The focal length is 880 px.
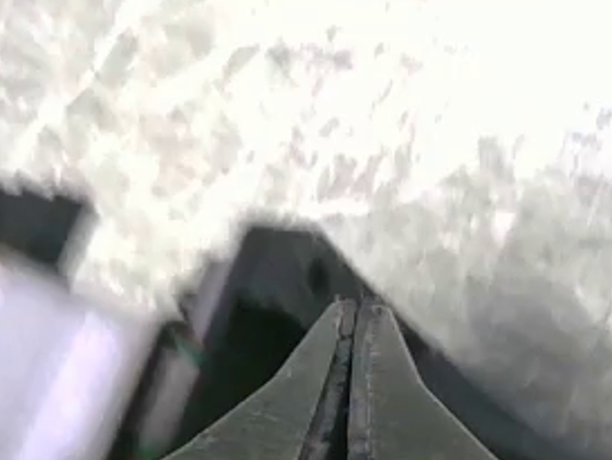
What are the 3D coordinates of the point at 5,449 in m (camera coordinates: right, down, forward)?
(-0.042, 0.031, 0.130)

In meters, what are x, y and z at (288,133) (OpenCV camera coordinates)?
(-0.006, -0.034, 0.310)

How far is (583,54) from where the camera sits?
241mm

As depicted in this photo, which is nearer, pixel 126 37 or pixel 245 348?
pixel 245 348

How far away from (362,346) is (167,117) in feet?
0.806

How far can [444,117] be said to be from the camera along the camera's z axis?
0.270m

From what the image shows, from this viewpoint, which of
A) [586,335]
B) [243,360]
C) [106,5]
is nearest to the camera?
[243,360]

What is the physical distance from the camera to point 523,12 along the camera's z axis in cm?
25.3

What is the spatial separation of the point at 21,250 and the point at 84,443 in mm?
35

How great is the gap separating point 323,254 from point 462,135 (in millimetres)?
90

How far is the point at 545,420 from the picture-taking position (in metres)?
0.247

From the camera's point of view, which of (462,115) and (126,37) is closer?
(462,115)

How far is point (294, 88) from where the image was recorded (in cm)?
30.9

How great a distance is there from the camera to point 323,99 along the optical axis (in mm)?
301

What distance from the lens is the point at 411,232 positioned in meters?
0.277

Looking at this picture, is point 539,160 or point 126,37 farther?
point 126,37

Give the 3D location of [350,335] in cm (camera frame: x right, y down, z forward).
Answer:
(0.7, 1.5, 12.6)

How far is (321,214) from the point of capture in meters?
0.301

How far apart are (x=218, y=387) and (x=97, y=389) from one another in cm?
5.5

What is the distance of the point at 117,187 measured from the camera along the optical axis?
14.54 inches

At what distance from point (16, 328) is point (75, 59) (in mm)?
279

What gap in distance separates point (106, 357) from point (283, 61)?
194 mm

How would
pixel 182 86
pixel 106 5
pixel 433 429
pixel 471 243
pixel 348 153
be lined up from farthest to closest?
pixel 106 5
pixel 182 86
pixel 348 153
pixel 471 243
pixel 433 429
